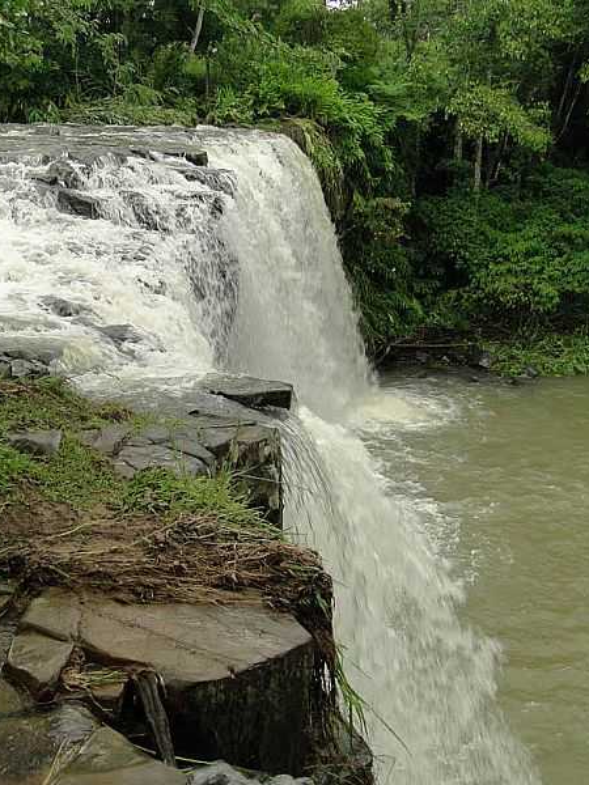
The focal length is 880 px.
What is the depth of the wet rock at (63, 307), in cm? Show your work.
Opposite edges: (40, 298), (83, 312)
Physical span ~ 33.5 cm
Apparent span = sqrt((83 - 40)**2 + (312 - 298)**2) = 45 px
Distance from the camera = focal length * physical span / apparent span = 880 * 33.5 / 45 = 655.1 cm
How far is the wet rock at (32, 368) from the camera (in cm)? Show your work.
Opposite edges: (10, 368), (49, 368)
Physical span ~ 22.9 cm
Apparent span = 49 - 10 = 39 px
Distance from the camera = focal length * physical span / apparent span = 880 * 22.9 / 39 = 516.7 cm
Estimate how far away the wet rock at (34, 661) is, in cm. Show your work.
Opposite edges: (60, 639), (35, 698)
Physical span ~ 18.1 cm
Apparent span = sqrt((60 - 35)**2 + (698 - 639)**2) = 64 px
Distance from the camera = focal length * physical span / apparent span = 880 * 18.1 / 64 = 248.9 cm
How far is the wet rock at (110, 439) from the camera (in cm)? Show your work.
Opposite edges: (90, 437), (129, 437)
Physical span ~ 17.7 cm
Apparent span = 129 - 90 = 39 px
Distance from the camera = focal length * physical span / apparent span = 880 * 17.7 / 39 = 399.4 cm
